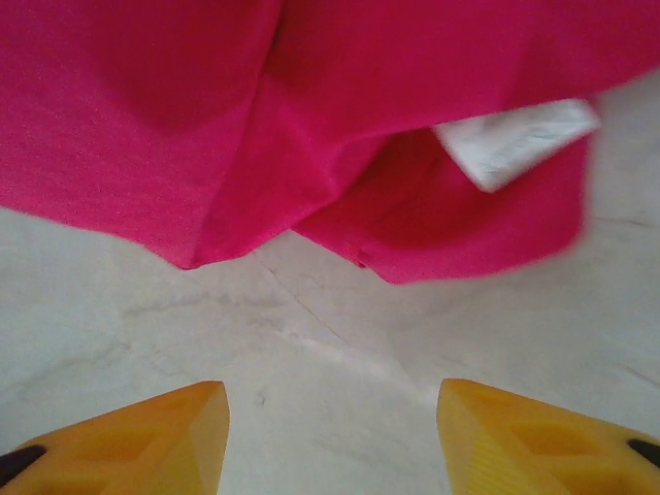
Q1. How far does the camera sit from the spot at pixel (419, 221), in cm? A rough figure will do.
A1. The spot at pixel (419, 221) sits about 12 centimetres away.

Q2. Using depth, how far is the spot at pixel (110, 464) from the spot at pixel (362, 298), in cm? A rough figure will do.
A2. Just about 11 centimetres.

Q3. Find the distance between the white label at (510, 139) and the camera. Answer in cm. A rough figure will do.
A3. Somewhere near 10 centimetres.

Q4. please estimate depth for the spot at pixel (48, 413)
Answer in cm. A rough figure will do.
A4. Depth: 26 centimetres.

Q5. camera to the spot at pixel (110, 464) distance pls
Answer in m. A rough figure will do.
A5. Estimated at 0.06 metres.

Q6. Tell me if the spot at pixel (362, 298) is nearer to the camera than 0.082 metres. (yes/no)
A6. no

